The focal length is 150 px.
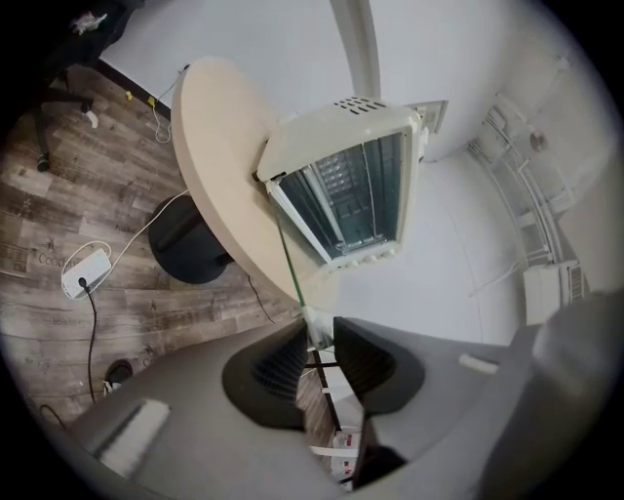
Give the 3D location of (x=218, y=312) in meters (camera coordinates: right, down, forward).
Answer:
(-0.582, 0.393, 0.760)

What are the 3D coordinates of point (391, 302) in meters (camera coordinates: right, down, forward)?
(0.840, 0.587, 1.444)

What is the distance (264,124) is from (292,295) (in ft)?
1.555

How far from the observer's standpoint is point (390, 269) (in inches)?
59.18

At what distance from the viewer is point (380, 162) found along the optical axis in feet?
0.832

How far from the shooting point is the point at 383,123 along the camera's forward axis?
0.487ft

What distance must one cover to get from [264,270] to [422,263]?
1.752m

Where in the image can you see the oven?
[351, 185]

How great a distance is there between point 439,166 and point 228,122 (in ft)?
7.854

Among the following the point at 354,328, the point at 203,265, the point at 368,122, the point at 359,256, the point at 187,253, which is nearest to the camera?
the point at 354,328

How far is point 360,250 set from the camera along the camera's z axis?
441 mm

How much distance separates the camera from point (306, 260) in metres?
0.359

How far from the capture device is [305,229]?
322 mm

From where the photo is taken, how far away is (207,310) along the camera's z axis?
0.694 meters

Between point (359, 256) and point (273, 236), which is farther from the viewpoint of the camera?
point (359, 256)

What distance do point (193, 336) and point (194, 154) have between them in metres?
0.868

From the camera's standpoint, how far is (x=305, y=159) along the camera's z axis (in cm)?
19.1

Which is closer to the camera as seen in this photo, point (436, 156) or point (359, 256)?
point (359, 256)
